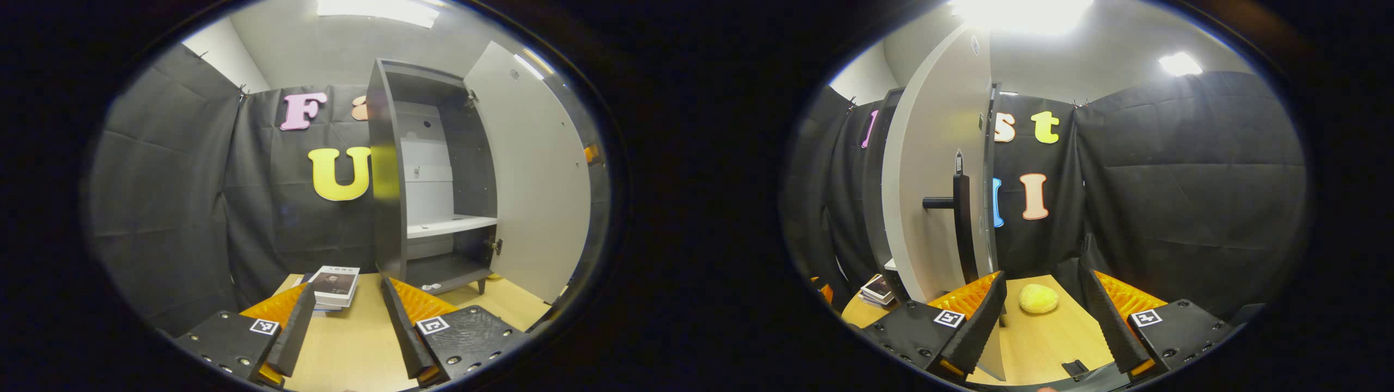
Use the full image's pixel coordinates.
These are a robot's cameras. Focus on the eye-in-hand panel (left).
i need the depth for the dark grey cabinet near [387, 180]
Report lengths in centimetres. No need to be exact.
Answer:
51
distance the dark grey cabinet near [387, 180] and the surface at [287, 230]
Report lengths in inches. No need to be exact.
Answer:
26
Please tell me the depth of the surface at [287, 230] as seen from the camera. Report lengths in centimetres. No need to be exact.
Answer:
91
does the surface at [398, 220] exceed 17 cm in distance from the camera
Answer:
yes
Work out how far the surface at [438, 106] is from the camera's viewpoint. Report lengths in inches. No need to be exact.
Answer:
28
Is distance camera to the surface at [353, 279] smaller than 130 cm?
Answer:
yes
